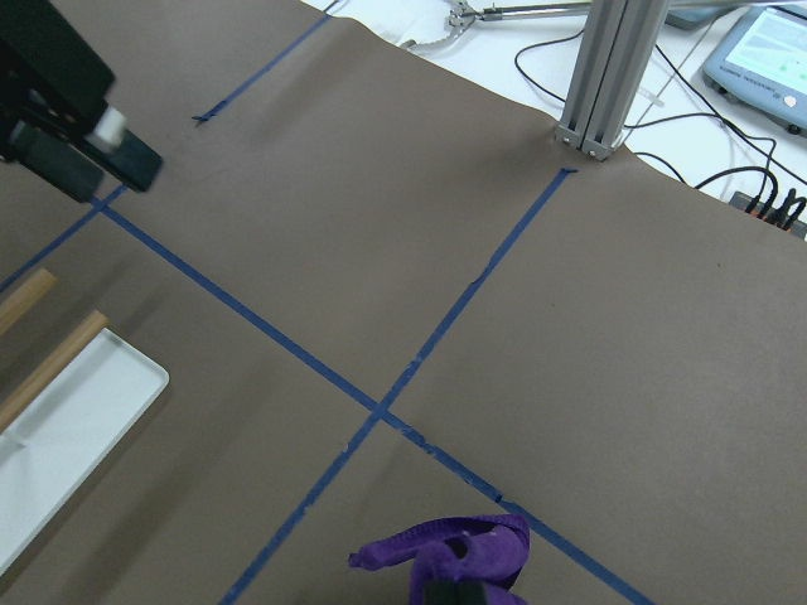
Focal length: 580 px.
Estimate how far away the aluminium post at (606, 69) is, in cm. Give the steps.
Real span ≈ 6.4 cm
Opposite edges: (576, 59), (639, 81)
Span in pixels = √((639 − 576)² + (81 − 59)²) = 67 px
Distance from the camera = focal length × real span ÷ span in pixels = 580 × 6.4 ÷ 67 = 55.4 cm
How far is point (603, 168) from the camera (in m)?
0.655
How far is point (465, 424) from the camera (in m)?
0.521
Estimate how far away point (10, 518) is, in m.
0.498
